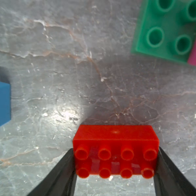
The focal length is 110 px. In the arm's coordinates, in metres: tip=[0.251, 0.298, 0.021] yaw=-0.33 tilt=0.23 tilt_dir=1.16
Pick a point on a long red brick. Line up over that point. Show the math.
Long red brick: pixel (115, 149)
Where the gripper would land: (119, 158)
Offset right in the image ≈ -0.004 m
Offset up in the image ≈ 0.017 m
Image right, in the arm's axes = (cos(yaw), sin(yaw)) = (cos(-0.33), sin(-0.33)) = (0.946, -0.324)
Image up, in the arm's axes = (-sin(yaw), cos(yaw)) = (0.324, 0.946)
Move = offset right · image right + offset up · image up = -0.004 · (0.946, -0.324) + 0.017 · (0.324, 0.946) = (0.002, 0.017) m
Target = tip + move = (0.251, 0.298) + (0.002, 0.017) = (0.253, 0.315) m
Distance to move = √(0.002² + 0.017²) = 0.017 m
Lined up already (within 0.02 m)? 0.017 < 0.02, so yes
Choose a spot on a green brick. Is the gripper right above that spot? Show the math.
Green brick: pixel (167, 28)
Where the gripper would land: (119, 158)
Offset right in the image ≈ 0.025 m
Offset up in the image ≈ 0.092 m
Image right, in the arm's axes = (cos(yaw), sin(yaw)) = (cos(-0.33), sin(-0.33)) = (0.946, -0.324)
Image up, in the arm's axes = (-sin(yaw), cos(yaw)) = (0.324, 0.946)
Move = offset right · image right + offset up · image up = 0.025 · (0.946, -0.324) + 0.092 · (0.324, 0.946) = (0.053, 0.079) m
Target = tip + move = (0.251, 0.298) + (0.053, 0.079) = (0.304, 0.377) m
Distance to move = √(0.053² + 0.079²) = 0.095 m
Lined up (within 0.02 m)? 0.095 ≥ 0.02, so no
